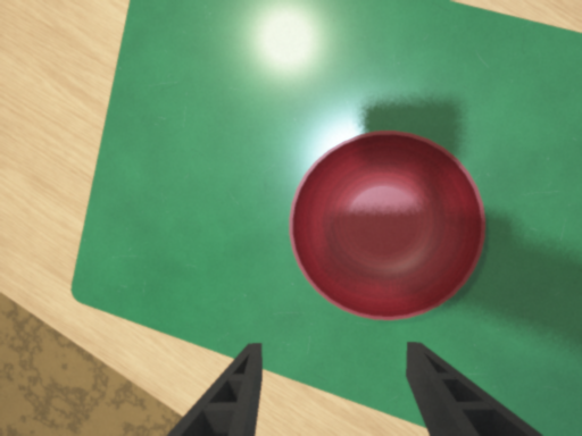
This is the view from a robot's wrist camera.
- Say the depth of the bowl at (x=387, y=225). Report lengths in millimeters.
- around 425 mm
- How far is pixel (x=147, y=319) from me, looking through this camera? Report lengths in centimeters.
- around 48.5 cm
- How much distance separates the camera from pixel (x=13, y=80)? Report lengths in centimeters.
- around 47.4 cm
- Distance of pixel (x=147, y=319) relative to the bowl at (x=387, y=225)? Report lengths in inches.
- around 10.6 in
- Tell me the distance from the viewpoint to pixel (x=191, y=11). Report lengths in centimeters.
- around 43.2 cm
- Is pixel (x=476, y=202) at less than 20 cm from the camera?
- no
